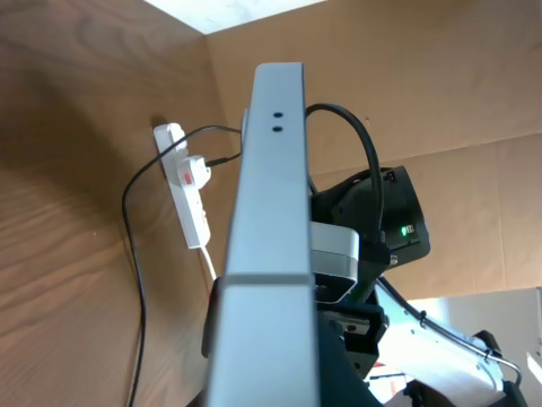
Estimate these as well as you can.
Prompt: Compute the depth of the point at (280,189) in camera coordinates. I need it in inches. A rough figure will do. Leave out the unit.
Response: 3

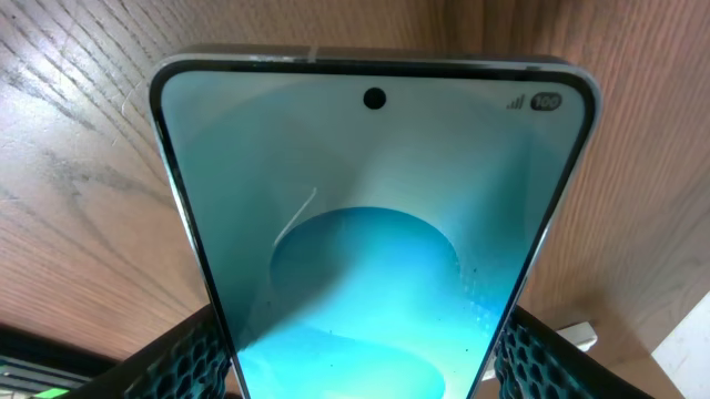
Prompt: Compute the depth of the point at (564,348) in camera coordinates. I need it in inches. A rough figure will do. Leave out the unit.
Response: 3

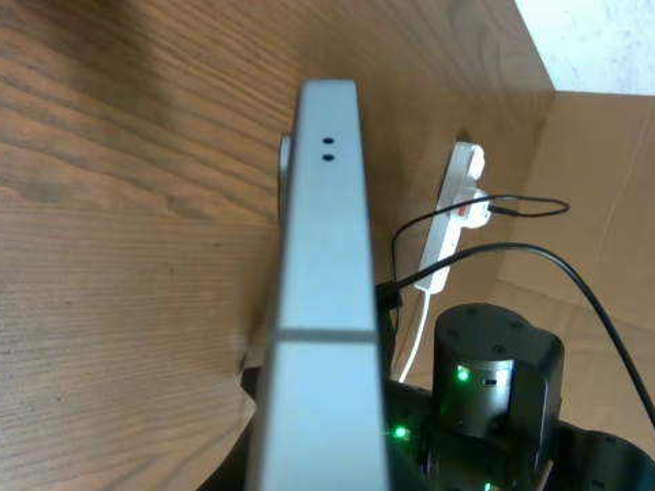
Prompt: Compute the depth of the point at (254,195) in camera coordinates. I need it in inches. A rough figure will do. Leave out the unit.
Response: 13

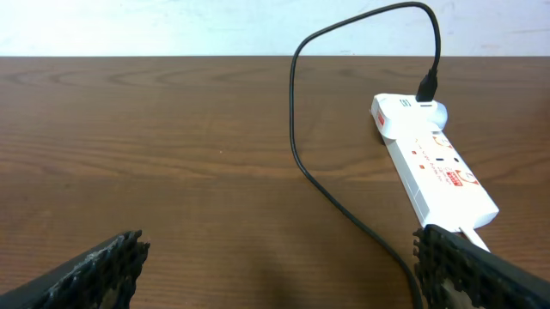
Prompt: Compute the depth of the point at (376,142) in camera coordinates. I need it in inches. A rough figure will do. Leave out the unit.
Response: 13

